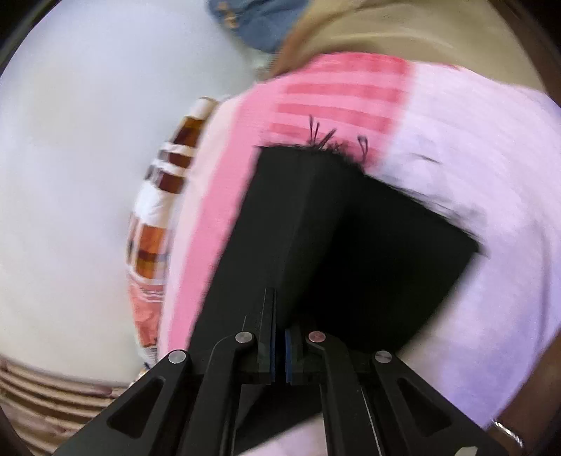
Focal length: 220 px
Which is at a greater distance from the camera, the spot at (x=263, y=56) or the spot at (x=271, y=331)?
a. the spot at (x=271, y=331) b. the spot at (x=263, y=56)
b. the spot at (x=263, y=56)
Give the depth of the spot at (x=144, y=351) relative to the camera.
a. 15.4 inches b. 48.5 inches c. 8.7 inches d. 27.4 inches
d. 27.4 inches
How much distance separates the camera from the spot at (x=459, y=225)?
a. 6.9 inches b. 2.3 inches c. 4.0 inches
c. 4.0 inches
